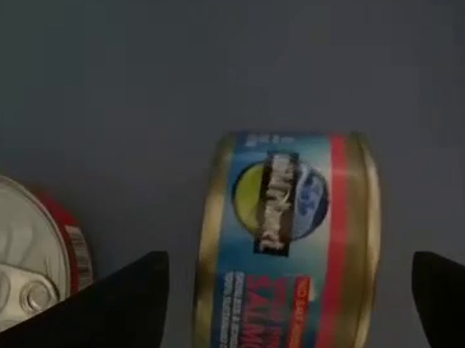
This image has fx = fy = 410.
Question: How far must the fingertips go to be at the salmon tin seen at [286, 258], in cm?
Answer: 0.9

